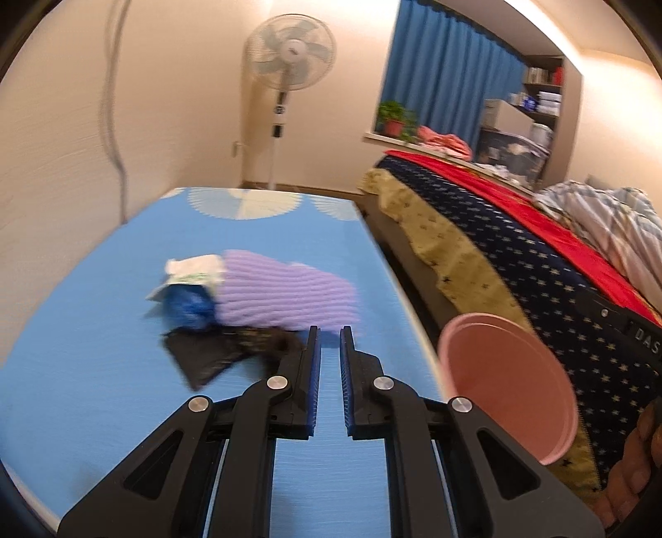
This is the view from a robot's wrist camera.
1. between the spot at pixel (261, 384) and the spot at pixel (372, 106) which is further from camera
the spot at pixel (372, 106)
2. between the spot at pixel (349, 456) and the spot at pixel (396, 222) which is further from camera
the spot at pixel (396, 222)
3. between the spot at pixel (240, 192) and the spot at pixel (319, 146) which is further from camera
the spot at pixel (319, 146)
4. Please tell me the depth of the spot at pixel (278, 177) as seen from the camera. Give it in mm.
about 1549 mm
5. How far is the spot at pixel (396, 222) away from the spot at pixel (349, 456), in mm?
about 841 mm
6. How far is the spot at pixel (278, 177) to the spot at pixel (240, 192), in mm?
about 1079 mm
